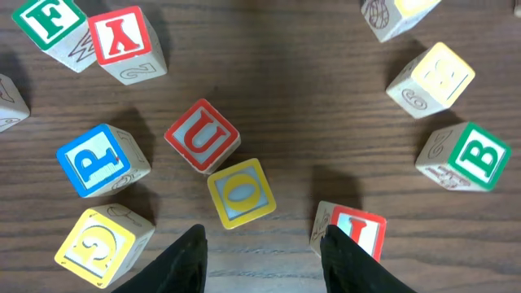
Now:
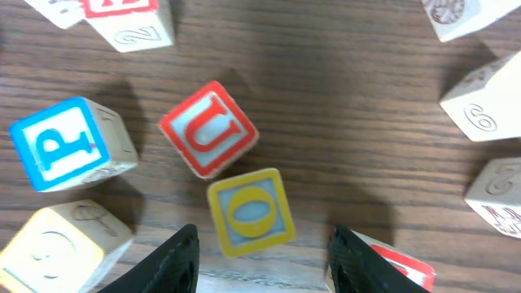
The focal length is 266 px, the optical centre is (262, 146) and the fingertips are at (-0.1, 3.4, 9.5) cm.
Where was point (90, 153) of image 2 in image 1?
[116, 164]
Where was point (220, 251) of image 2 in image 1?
[222, 224]
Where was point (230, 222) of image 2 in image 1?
[226, 202]
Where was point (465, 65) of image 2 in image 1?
[402, 58]
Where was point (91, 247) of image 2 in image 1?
[125, 232]
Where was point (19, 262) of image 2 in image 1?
[75, 250]
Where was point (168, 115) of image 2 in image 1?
[169, 128]
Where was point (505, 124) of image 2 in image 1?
[431, 102]
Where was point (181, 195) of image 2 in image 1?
[187, 191]
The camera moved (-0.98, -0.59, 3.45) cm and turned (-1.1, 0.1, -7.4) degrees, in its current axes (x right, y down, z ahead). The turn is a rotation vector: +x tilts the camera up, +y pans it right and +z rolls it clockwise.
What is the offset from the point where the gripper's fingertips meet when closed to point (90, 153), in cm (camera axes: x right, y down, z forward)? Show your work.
Match in image 1: (116, 164)
Lens distortion: small
Without the rotation = (116, 164) rotated by (1.1, -0.1, 7.4) degrees = (115, 140)
Shift in x = 115 - 90 = 25 px
Pixels from centre = 115 - 262 = -147 px
Depth = (focal length * move right - pixels from centre * move ahead) / shift = (266 * (-0.98) - (-147) * 3.45) / 25 = (-260.68 - (-507.15)) / 25 = 246.47 / 25 = 9.9 cm
Right of the camera = (x - centre x) * depth / focal length = (90 - 262) * 9.9 / 266 = -6.4 cm
Down from the camera = (y - centre y) * depth / focal length = (153 - 146) * 9.9 / 266 = 0.3 cm
Offset = (right, down, depth) - fingertips = (-6.4, 0.3, 9.9) - (-0.1, 3.4, 9.5) = (-6.3, -3.1, 0.4) cm
Between the fingers? no
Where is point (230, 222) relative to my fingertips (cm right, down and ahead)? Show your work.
Match in image 1: (226, 202)
Lens distortion: small
Without the rotation = (226, 202) rotated by (1.1, -0.1, 7.4) degrees = (219, 192)
Shift in y = 192 - 222 = -30 px
Pixels from centre = 192 - 146 = 46 px
Depth = (focal length * move down - pixels from centre * move ahead) / shift = (266 * (-0.59) - 46 * 3.45) / (-30) = (-156.94 - 158.7) / (-30) = -315.64 / (-30) = 10.5 cm
Right of the camera = (x - centre x) * depth / focal length = (230 - 262) * 10.5 / 266 = -1.3 cm
Down from the camera = (y - centre y) * depth / focal length = (222 - 146) * 10.5 / 266 = 3.0 cm
Offset = (right, down, depth) - fingertips = (-1.3, 3.0, 10.5) - (-0.1, 3.4, 9.5) = (-1.2, -0.4, 1.0) cm
Between the fingers? maybe
